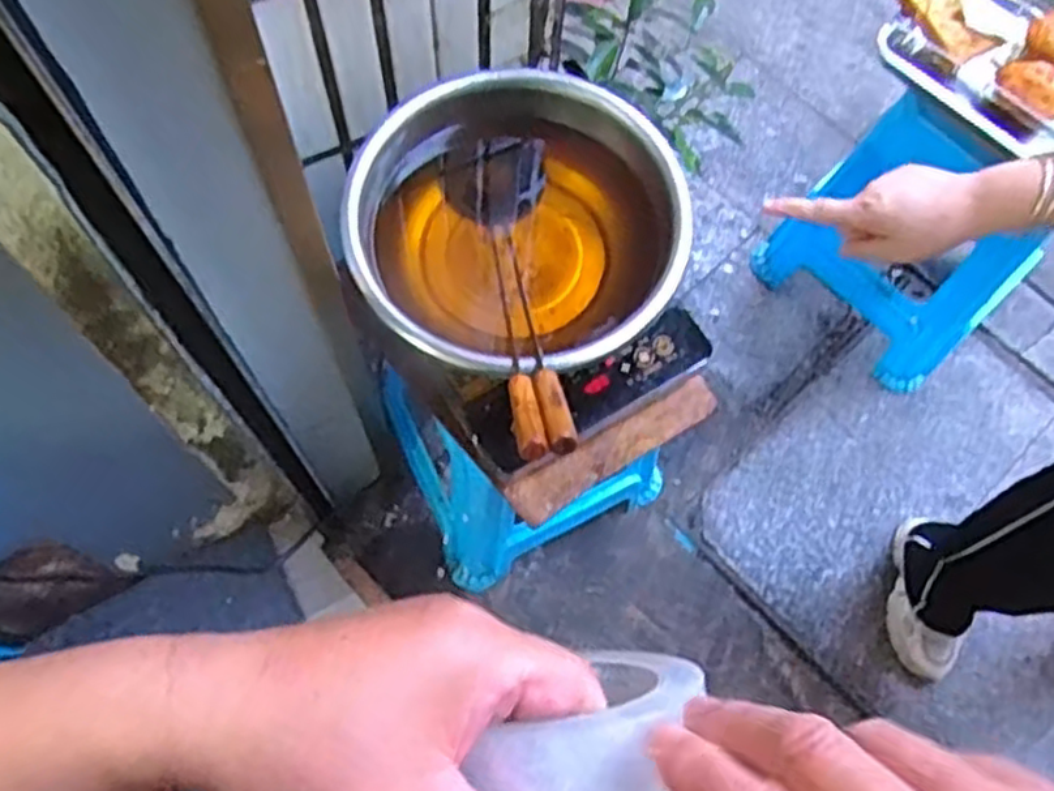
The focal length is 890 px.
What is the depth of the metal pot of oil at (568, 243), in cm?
94.8
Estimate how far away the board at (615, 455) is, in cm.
101.8
